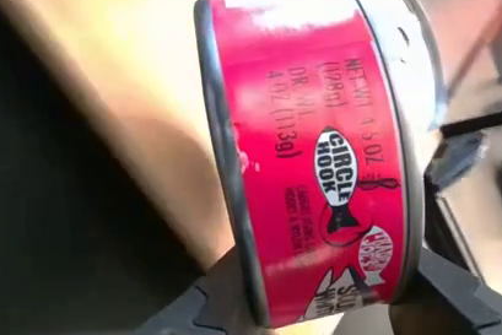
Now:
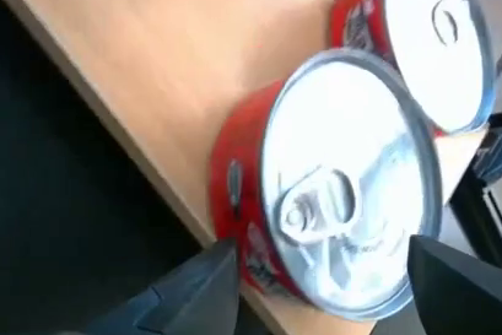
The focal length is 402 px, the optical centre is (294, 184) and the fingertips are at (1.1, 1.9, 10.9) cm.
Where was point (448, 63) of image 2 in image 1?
[407, 75]
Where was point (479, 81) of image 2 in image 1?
[431, 90]
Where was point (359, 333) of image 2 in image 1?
[332, 319]
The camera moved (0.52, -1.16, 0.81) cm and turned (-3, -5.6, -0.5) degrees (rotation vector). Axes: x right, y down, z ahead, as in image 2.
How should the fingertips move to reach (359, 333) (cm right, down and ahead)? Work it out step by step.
Match in image 1: (332, 319)
Lens distortion: small
Corrected for the turn = (332, 319) rotated by (3, 5.6, 0.5) degrees = (370, 298)
Parallax in y = 298 - 333 = -35 px
Pixels from centre = 298 - 184 = 114 px
Depth = (focal length * move down - pixels from centre * move ahead) / parallax = (402 * (-1.16) - 114 * 0.81) / (-35) = (-466.32 - 92.34) / (-35) = -558.66 / (-35) = 16.0 cm
Right of the camera = (x - centre x) * depth / focal length = (359 - 294) * 16.0 / 402 = 2.6 cm
Down from the camera = (y - centre y) * depth / focal length = (333 - 184) * 16.0 / 402 = 5.9 cm
Offset = (right, down, depth) - fingertips = (2.6, 5.9, 16.0) - (1.1, 1.9, 10.9) = (1.5, 4.0, 5.1) cm
Between the fingers? no
